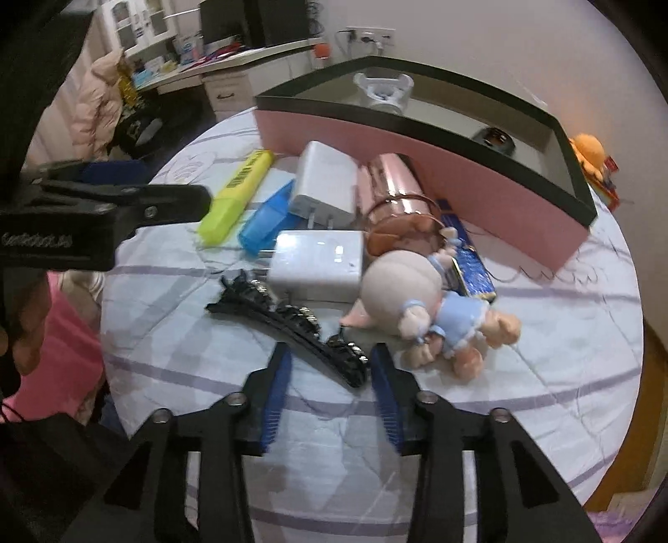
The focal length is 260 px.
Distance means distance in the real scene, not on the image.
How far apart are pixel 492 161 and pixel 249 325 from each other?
0.170 m

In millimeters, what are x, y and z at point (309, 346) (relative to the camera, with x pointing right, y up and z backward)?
(-9, -28, -119)

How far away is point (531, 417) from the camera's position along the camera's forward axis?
9.1cm

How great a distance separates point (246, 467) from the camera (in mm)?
93

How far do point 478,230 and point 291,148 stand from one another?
0.168 meters

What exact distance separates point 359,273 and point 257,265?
0.064m

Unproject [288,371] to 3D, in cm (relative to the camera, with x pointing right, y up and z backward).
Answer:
(-1.8, -3.9, -11.1)

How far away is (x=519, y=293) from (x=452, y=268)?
0.169 ft

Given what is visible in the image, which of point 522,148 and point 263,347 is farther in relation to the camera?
point 522,148

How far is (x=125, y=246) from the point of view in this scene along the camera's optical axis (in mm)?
172

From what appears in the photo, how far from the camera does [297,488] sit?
8.7 centimetres

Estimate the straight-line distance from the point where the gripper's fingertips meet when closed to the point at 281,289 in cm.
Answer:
4.3

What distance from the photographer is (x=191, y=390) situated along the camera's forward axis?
0.112 meters

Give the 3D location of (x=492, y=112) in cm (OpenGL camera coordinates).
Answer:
(21.7, 23.1, -23.1)

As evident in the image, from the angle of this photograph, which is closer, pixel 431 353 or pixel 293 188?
pixel 431 353

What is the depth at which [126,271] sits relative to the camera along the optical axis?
0.157m

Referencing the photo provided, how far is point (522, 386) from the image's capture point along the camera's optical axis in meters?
0.100

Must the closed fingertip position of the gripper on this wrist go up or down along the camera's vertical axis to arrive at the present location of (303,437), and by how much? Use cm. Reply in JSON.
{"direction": "down", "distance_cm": 3.1}

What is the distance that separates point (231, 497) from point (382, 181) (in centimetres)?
15.1

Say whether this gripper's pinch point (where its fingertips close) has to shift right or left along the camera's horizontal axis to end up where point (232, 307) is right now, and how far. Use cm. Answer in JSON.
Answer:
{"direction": "left", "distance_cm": 5.3}

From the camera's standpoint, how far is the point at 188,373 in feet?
0.386

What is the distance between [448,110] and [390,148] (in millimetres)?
210

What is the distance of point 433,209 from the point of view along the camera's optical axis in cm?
12.1

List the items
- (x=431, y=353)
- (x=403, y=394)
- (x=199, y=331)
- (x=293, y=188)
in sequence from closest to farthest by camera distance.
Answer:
1. (x=403, y=394)
2. (x=431, y=353)
3. (x=199, y=331)
4. (x=293, y=188)

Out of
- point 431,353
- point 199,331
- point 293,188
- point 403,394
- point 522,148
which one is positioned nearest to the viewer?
point 403,394

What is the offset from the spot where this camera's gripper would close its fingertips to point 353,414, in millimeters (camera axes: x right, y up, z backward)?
(10, -21, 24)
